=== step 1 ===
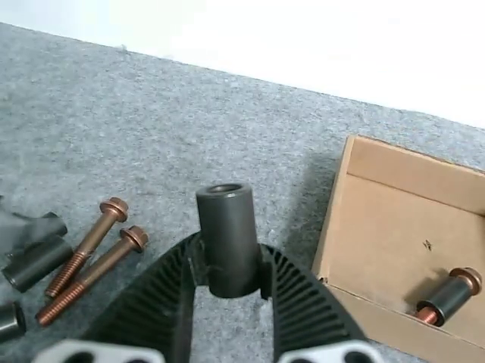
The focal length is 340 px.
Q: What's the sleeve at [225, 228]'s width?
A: 0.7 inches
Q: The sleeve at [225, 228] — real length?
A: 1.5 inches
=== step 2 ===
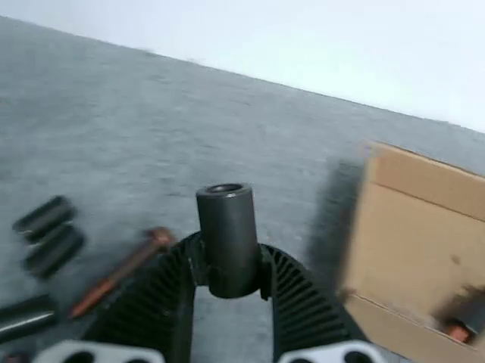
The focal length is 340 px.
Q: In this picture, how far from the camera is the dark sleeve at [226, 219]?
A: 4.1 inches
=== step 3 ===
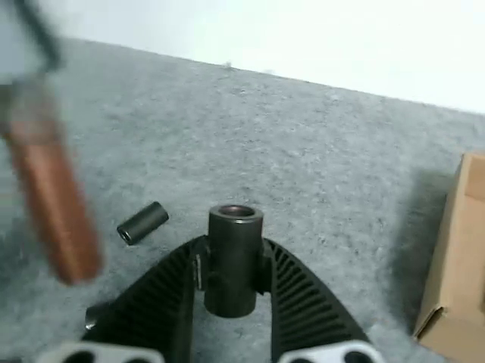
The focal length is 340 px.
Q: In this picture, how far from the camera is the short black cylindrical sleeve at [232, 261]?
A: 4.5 inches
